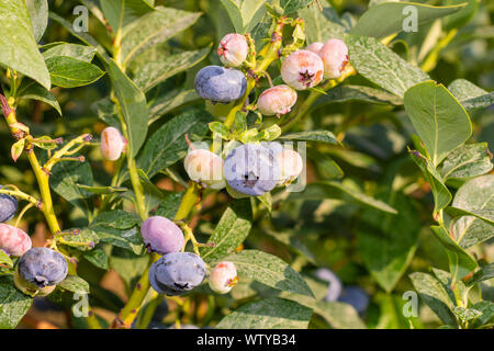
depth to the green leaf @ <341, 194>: 278 mm
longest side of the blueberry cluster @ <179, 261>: 28 mm
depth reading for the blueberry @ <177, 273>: 204 mm
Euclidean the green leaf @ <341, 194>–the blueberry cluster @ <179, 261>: 90 mm
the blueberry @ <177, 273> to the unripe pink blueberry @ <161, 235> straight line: 11 mm
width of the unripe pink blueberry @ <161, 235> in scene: 12 mm
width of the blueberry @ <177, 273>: 15 mm
